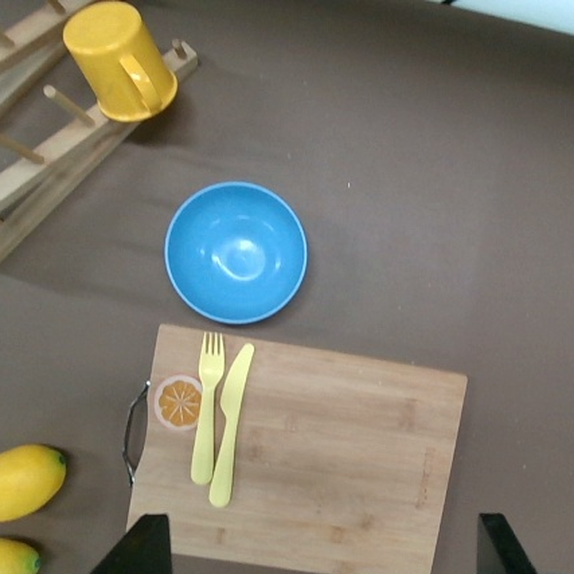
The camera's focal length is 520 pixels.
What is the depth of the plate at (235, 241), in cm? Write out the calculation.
Physical size ≈ 13.4 cm
Edges: (236, 182), (236, 323)
Size in the image = 323 − 182 = 141 px
Distance = focal length × physical size ÷ size in the image = 520 × 13.4 ÷ 141 = 49.4 cm
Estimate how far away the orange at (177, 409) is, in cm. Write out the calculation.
Physical size ≈ 5.5 cm
Edges: (177, 375), (177, 429)
Size in the image = 429 − 375 = 54 px
Distance = focal length × physical size ÷ size in the image = 520 × 5.5 ÷ 54 = 53.0 cm
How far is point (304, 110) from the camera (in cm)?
54.6
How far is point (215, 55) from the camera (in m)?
0.535
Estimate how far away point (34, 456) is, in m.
0.505
